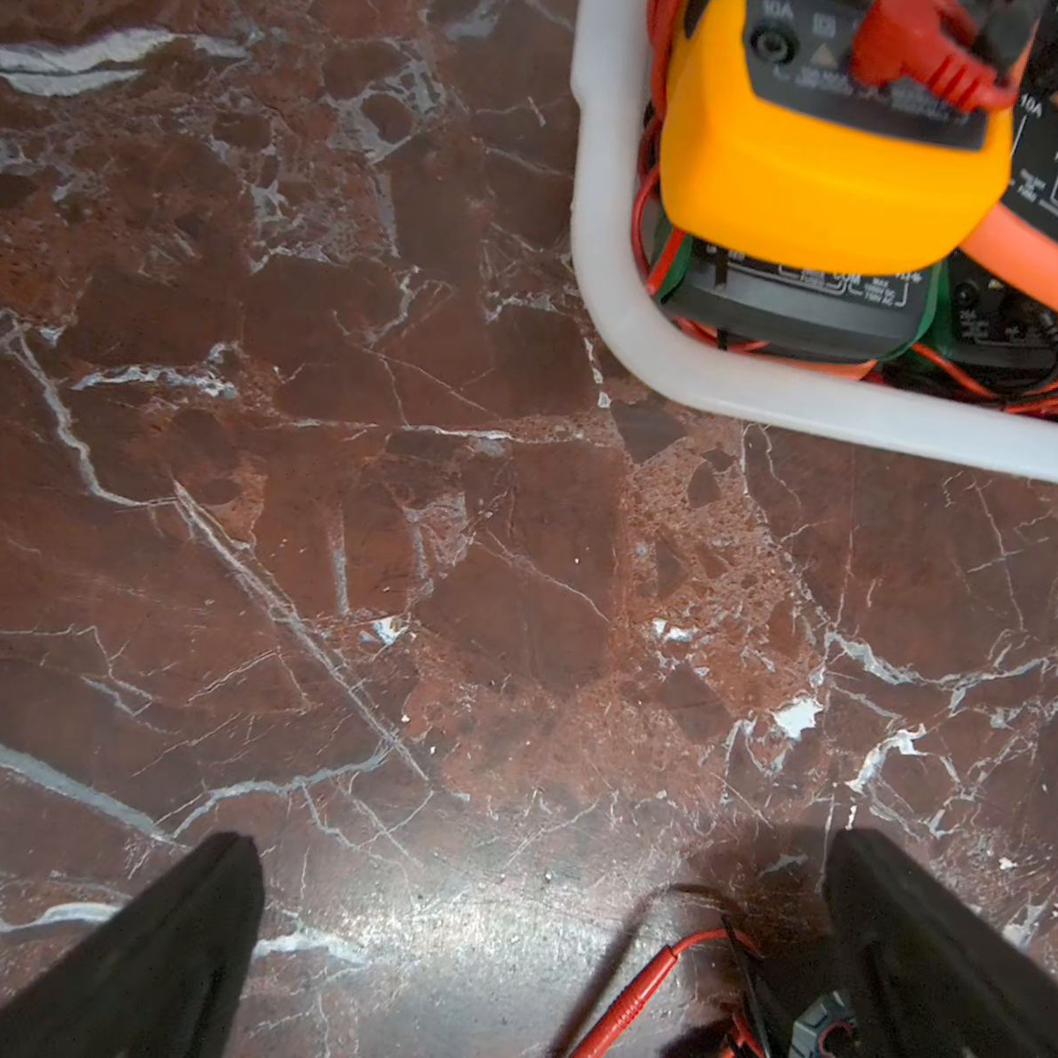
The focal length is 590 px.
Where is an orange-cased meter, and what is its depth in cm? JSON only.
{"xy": [824, 174], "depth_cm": 10.8}
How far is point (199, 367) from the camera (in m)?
0.22
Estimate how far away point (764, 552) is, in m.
0.25
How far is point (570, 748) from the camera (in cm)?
23.6
